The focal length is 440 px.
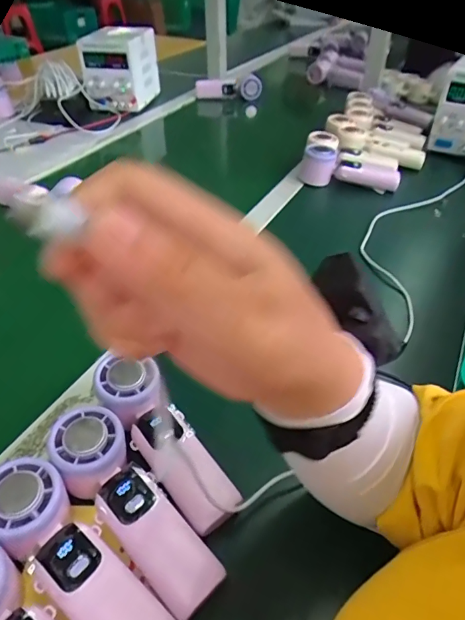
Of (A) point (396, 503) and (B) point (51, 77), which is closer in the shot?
(A) point (396, 503)

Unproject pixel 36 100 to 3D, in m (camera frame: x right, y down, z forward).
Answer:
(-0.454, -0.486, 1.025)

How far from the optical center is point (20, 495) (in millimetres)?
303

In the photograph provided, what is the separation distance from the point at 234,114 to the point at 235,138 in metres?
0.086

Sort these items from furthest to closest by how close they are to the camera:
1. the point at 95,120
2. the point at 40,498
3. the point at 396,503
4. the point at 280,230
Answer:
the point at 95,120 > the point at 280,230 > the point at 40,498 > the point at 396,503

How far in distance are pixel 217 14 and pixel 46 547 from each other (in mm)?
1372

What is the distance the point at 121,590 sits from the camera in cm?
28.5

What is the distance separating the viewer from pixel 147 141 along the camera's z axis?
127.4cm

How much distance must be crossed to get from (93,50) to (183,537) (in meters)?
1.077

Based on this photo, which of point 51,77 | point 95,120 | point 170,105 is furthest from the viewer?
point 170,105

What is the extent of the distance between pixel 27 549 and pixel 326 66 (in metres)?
1.581

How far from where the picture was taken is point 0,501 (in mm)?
298

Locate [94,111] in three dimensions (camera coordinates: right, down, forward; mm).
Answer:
(-348, -500, 1113)

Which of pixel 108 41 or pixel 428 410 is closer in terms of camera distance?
pixel 428 410

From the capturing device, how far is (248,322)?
13.6 centimetres

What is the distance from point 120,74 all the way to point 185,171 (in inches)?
17.22

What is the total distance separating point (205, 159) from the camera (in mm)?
1430

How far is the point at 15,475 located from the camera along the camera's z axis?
312 millimetres

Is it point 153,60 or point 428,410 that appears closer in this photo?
point 428,410

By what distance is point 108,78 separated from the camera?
1.049m

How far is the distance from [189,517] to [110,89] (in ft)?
3.409

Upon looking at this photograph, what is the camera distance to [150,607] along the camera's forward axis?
0.930 feet

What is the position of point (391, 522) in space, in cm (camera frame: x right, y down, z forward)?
(9.7, 13.0, 27.2)
